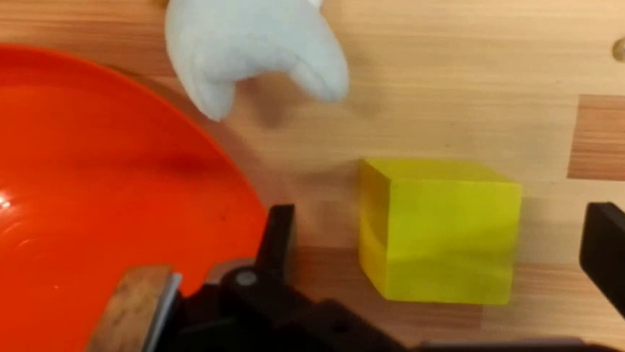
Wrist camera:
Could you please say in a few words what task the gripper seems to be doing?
Picking up a block
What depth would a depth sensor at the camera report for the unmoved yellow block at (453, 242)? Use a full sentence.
Looking through the camera, the unmoved yellow block at (453, 242) is about 157 mm away.
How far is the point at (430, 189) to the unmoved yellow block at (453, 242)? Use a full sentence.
The unmoved yellow block at (453, 242) lies at a distance from the point at (430, 189) of about 18 mm.
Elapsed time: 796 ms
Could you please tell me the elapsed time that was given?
796 ms
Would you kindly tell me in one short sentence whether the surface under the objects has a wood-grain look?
Yes, the surface has a wood-grain look.
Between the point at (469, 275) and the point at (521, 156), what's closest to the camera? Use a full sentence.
Between the point at (469, 275) and the point at (521, 156), the lens is nearest to the point at (469, 275).
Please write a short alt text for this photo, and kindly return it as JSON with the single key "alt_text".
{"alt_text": "A robot gripper around a yellow block on a wooden surface, beside a red-orange dish and a pale plush object"}
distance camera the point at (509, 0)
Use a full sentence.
Seen from the camera, the point at (509, 0) lies at a depth of 170 mm.
